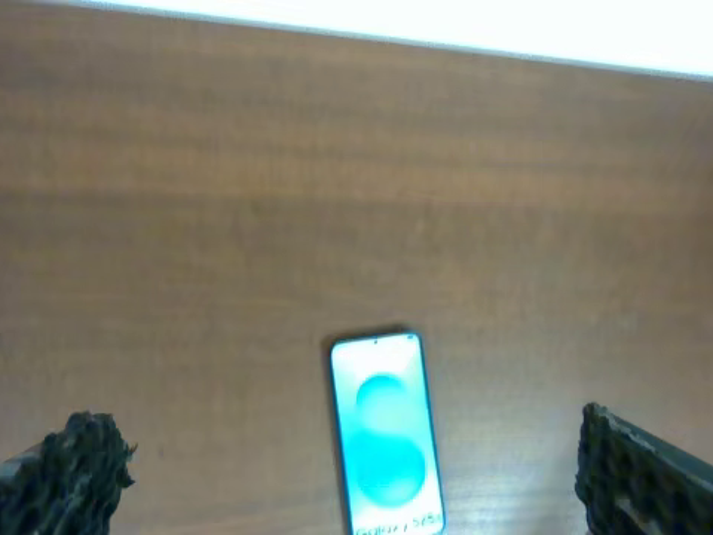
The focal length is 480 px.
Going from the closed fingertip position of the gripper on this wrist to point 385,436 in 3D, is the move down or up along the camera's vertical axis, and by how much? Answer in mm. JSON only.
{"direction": "down", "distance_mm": 96}

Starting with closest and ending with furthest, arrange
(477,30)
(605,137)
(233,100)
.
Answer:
1. (233,100)
2. (477,30)
3. (605,137)

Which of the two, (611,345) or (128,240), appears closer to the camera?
(128,240)

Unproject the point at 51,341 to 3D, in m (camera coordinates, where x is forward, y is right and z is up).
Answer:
(0.334, -0.213, -0.051)

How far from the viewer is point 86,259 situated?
1.133 feet

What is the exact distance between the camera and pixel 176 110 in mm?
372

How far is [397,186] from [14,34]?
31.0cm

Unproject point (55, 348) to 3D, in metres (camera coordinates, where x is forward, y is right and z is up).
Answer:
(0.334, -0.210, -0.057)

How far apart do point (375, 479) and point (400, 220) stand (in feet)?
0.672

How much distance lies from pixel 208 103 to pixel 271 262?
0.443 feet

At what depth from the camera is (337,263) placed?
38.8 centimetres

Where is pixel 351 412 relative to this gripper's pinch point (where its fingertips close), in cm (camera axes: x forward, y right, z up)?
(27.2, -0.3, -7.6)

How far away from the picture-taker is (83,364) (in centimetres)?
33.7

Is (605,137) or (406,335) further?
(605,137)

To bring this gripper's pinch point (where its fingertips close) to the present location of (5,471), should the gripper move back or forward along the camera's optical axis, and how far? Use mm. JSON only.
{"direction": "back", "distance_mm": 27}

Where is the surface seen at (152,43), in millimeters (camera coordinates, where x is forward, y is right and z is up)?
(374, -160, 175)

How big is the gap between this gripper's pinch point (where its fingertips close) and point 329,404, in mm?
287

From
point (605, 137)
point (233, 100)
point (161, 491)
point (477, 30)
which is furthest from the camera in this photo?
point (605, 137)

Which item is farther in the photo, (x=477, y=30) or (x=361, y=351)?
(x=477, y=30)

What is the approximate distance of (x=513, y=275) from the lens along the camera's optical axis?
0.423 m

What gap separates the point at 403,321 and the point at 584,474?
29.8cm

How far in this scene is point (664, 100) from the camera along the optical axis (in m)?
0.488

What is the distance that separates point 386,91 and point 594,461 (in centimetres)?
37.5

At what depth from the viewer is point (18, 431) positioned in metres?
0.322

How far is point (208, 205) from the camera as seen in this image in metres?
0.370

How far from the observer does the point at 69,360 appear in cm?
33.5

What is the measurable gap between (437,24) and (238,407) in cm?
35.5
